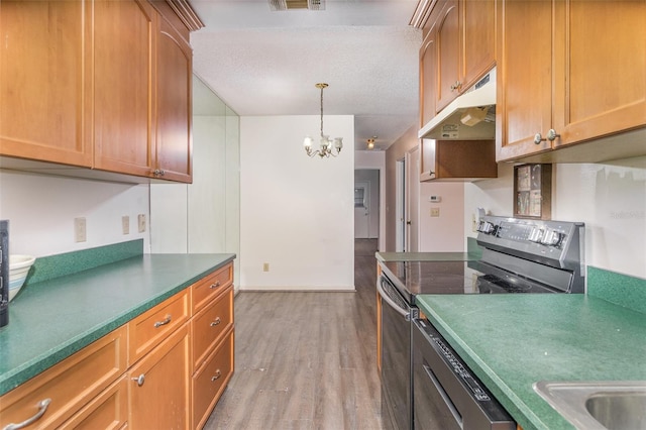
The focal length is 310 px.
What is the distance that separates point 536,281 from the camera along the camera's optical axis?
1.34 m

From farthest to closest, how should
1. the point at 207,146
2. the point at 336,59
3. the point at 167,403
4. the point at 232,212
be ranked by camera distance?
1. the point at 232,212
2. the point at 207,146
3. the point at 336,59
4. the point at 167,403

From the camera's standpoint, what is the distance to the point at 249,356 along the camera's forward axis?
2.49 metres

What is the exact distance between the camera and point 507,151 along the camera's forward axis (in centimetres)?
115

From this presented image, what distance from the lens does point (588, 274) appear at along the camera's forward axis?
116cm

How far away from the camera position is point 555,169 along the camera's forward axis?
138 centimetres

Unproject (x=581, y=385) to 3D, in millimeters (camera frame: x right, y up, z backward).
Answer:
(484, -318, -586)

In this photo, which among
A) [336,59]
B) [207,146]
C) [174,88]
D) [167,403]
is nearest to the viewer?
[167,403]

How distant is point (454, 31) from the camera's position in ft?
5.26

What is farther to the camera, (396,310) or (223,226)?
(223,226)

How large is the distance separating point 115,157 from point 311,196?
311 centimetres

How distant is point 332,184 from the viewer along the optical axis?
4.32 metres

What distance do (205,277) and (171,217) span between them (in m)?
1.18

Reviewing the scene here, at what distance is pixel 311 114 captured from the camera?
4.25 meters

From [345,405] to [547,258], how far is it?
1.40 m

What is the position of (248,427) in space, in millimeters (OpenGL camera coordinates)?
(-406, -1163, -1719)

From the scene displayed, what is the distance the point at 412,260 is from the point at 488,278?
1.70ft

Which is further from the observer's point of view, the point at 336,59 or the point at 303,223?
the point at 303,223

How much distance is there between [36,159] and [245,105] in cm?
313

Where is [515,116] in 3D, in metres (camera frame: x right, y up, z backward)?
(0.67, 0.35, -1.10)

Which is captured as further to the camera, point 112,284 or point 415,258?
point 415,258

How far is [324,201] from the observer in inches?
171

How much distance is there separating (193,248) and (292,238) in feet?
5.15
